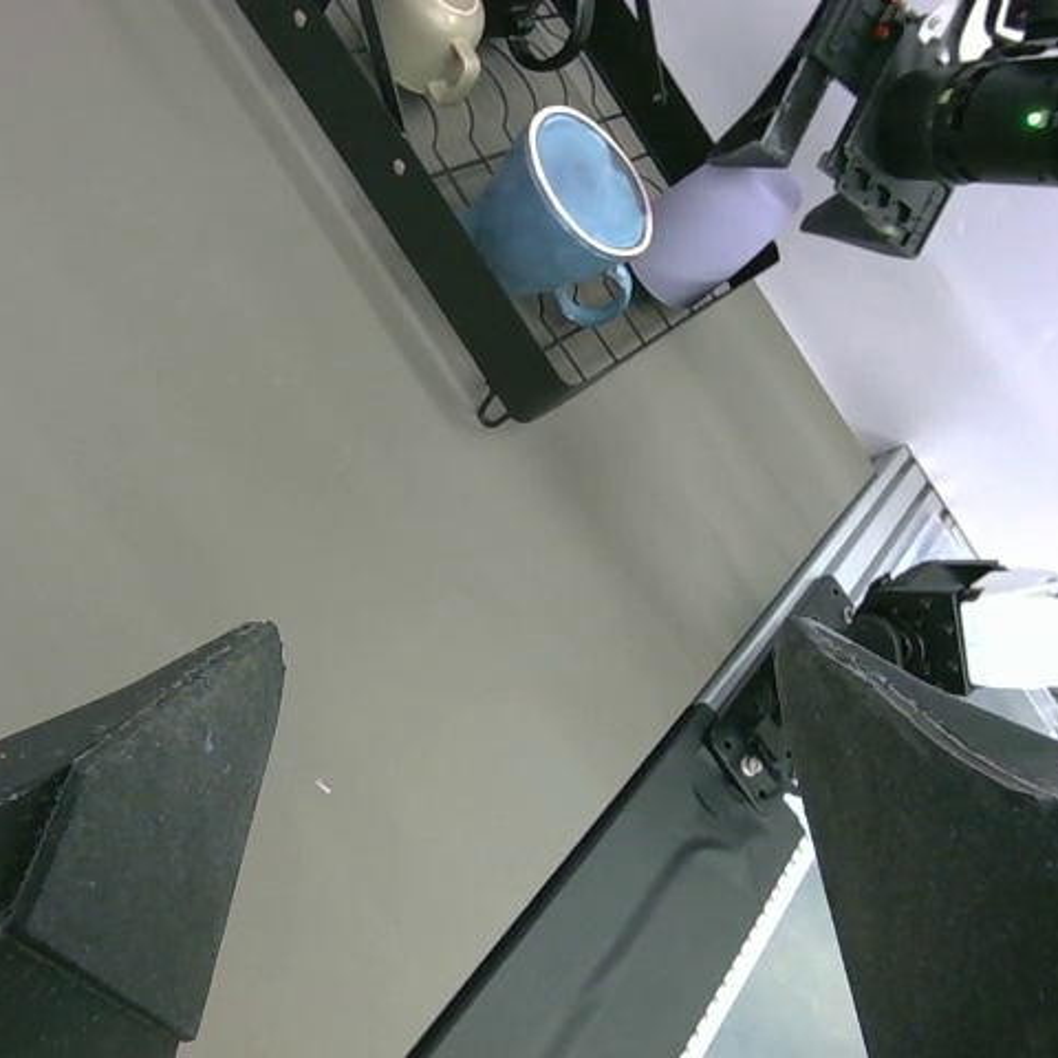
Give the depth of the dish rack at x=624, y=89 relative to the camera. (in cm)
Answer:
67
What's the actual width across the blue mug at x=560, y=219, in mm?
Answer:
87
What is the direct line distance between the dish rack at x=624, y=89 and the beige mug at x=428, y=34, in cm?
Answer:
22
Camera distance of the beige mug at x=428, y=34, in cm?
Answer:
51
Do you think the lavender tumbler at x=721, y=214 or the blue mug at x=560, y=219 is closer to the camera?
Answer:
blue mug
